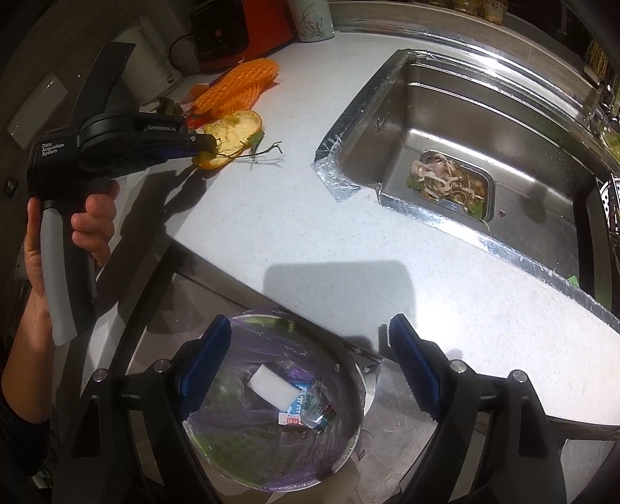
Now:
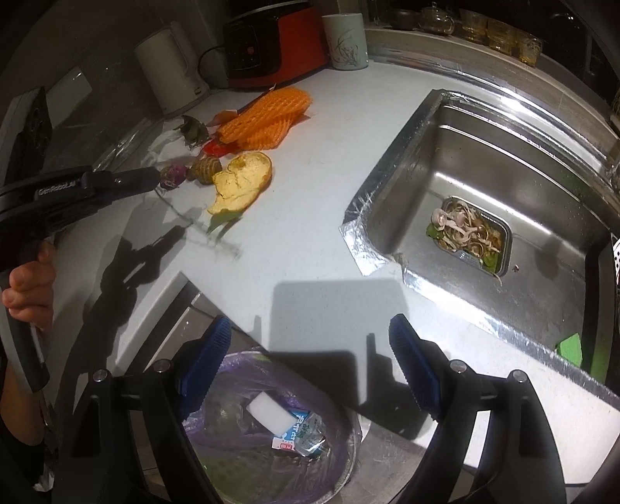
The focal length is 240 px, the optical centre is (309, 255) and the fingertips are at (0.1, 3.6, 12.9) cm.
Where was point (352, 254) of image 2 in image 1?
[326, 184]
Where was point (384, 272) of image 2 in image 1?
[358, 196]
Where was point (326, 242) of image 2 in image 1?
[299, 180]
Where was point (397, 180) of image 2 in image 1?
[367, 127]
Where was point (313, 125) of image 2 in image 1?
[282, 89]
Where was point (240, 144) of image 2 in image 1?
[214, 113]
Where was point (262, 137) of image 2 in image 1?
[234, 103]
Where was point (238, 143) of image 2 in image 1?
[212, 112]
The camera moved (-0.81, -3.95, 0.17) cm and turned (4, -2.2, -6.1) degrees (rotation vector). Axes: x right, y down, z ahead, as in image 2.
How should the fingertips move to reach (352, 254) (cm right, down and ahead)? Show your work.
In image 1: (326, 184)
Lens distortion: small
Corrected for the turn = (326, 184) rotated by (-4, 2.2, 6.1) degrees = (341, 204)
Shift in y = 204 - 254 = -50 px
Pixels from centre = 204 - 255 = -51 px
Depth = (focal length * move down - pixels from centre * move ahead) / shift = (240 * (-3.95) - (-51) * 0.17) / (-50) = (-948 - (-8.67)) / (-50) = -939.33 / (-50) = 18.8 cm
Right of the camera = (x - centre x) * depth / focal length = (352 - 309) * 18.8 / 240 = 3.4 cm
Down from the camera = (y - centre y) * depth / focal length = (254 - 255) * 18.8 / 240 = -0.1 cm
Offset = (right, down, depth) - fingertips = (3.4, -0.1, 18.8) - (0.1, 3.6, 12.9) = (3.3, -3.7, 5.9) cm
Would closing now pinch that exact spot? no
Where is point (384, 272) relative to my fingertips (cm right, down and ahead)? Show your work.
In image 1: (358, 196)
Lens distortion: small
Corrected for the turn = (358, 196) rotated by (-4, 2.2, 6.1) degrees = (372, 219)
Shift in y = 219 - 272 = -53 px
Pixels from centre = 219 - 255 = -36 px
Depth = (focal length * move down - pixels from centre * move ahead) / shift = (240 * (-3.95) - (-36) * 0.17) / (-53) = (-948 - (-6.12)) / (-53) = -941.88 / (-53) = 17.8 cm
Right of the camera ~ 5.8 cm
Down from the camera ~ 1.3 cm
Offset = (right, down, depth) - fingertips = (5.8, 1.3, 17.8) - (0.1, 3.6, 12.9) = (5.7, -2.3, 4.9) cm
Would closing now pinch that exact spot? no
